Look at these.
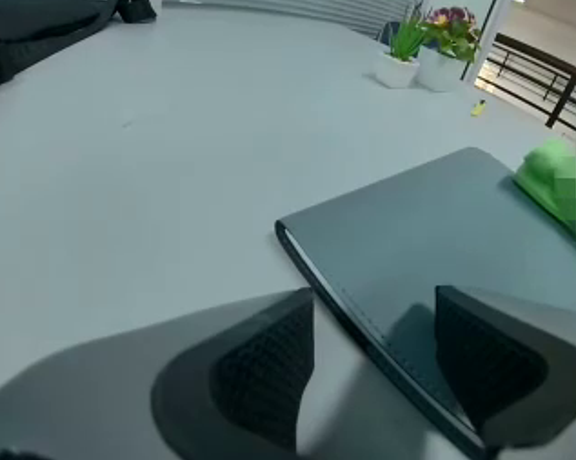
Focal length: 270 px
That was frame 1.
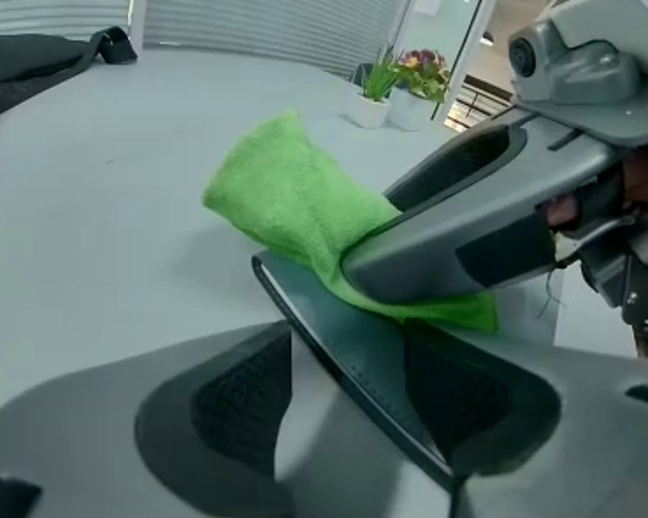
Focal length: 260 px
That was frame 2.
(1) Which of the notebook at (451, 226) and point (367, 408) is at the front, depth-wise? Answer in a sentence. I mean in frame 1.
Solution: In the comparison between the notebook at (451, 226) and point (367, 408), the closer to the camera is point (367, 408).
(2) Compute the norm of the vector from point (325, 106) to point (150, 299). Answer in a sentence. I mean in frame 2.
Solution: The 3D distance between point (325, 106) and point (150, 299) comes to 419 millimetres.
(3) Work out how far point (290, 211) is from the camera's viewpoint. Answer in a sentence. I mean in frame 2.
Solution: The range from the camera to point (290, 211) is 108 millimetres.
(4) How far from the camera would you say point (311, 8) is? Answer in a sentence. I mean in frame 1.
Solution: Measured from the camera, point (311, 8) is 719 millimetres away.
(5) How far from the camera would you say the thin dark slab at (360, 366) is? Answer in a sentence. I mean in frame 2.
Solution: Seen from the camera, the thin dark slab at (360, 366) lies at a depth of 106 millimetres.
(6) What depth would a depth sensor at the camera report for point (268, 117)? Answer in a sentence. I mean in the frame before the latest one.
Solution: Measured from the camera, point (268, 117) is 229 millimetres away.
